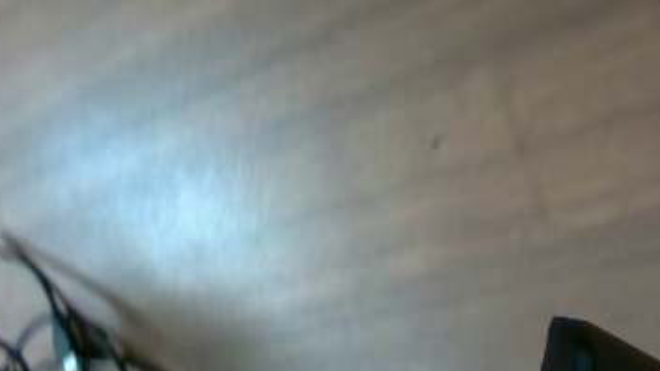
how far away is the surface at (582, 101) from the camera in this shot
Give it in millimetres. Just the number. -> 332
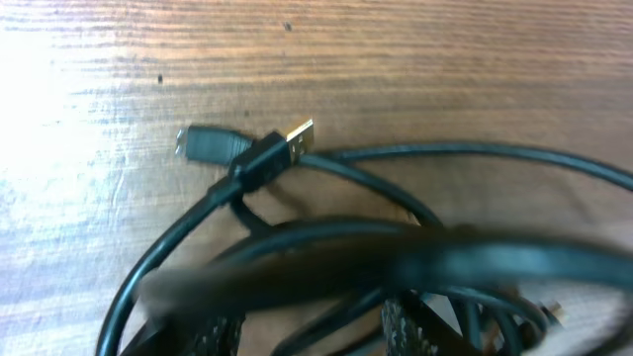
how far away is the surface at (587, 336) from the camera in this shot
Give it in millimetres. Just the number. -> 183
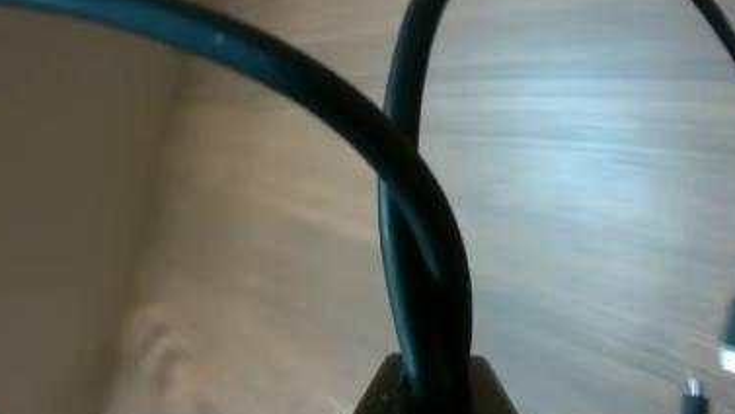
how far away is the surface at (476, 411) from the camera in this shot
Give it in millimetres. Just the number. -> 74
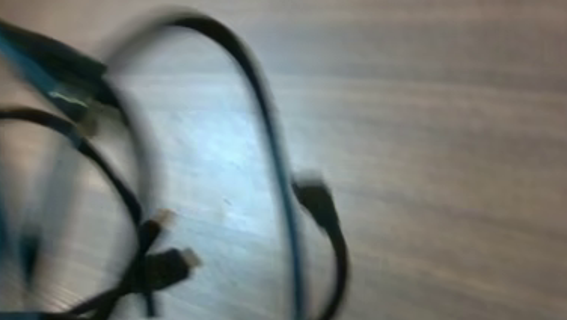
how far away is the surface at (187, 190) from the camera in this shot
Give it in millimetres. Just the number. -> 484
